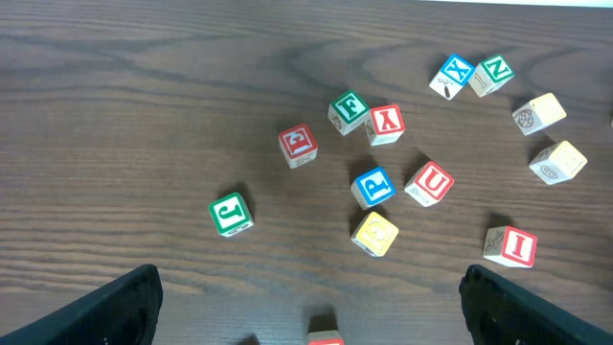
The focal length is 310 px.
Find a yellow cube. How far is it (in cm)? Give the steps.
Pixel: (375, 234)
Opposite edges: (360, 223), (390, 245)
Size in pixels = √((390 − 360)² + (245 − 223)²) = 37 px
Real size ≈ 3.3 cm
Depth = focal length × real size ÷ size in pixels = 310 × 3.3 ÷ 37 = 27.6 cm
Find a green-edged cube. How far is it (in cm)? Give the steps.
Pixel: (233, 219)
Opposite edges: (223, 198), (238, 232)
Size in pixels = √((238 − 223)² + (232 − 198)²) = 37 px
Real size ≈ 3.5 cm
Depth = focal length × real size ÷ size in pixels = 310 × 3.5 ÷ 37 = 29.3 cm
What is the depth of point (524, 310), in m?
0.07
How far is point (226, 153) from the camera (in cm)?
33.0
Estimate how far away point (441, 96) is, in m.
0.36
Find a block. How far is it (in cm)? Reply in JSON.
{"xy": [558, 163], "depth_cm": 30.8}
